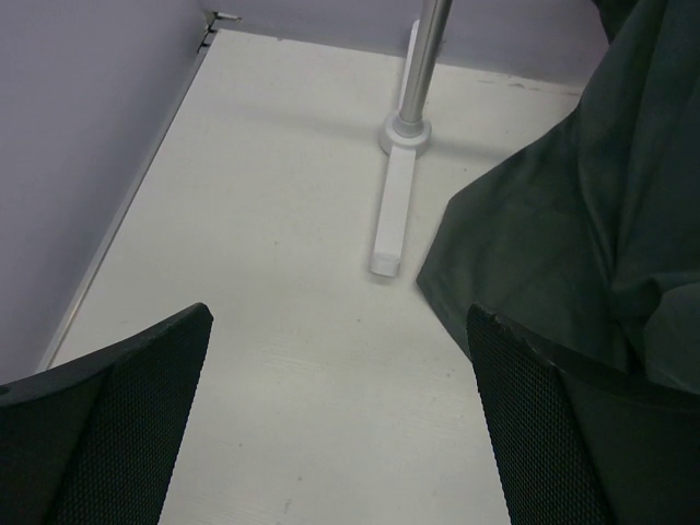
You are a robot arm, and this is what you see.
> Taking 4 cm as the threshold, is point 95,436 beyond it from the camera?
Yes
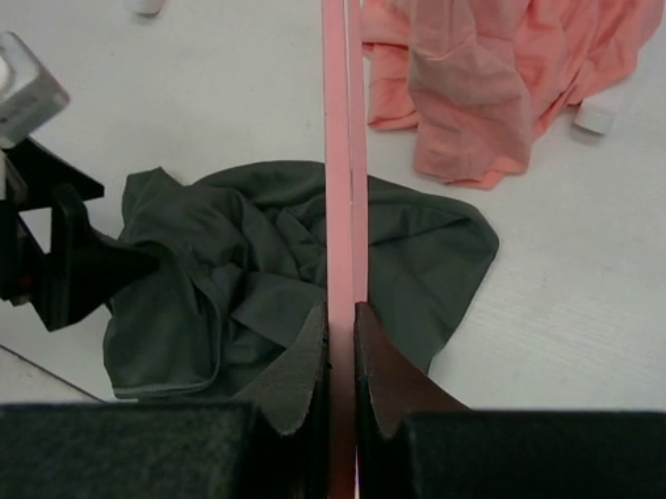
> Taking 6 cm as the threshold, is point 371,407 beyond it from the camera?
Yes
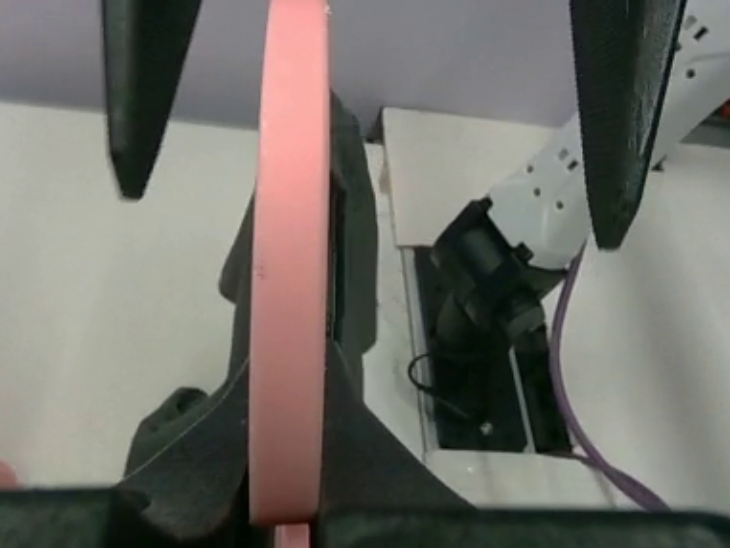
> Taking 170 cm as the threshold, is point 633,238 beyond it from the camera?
No
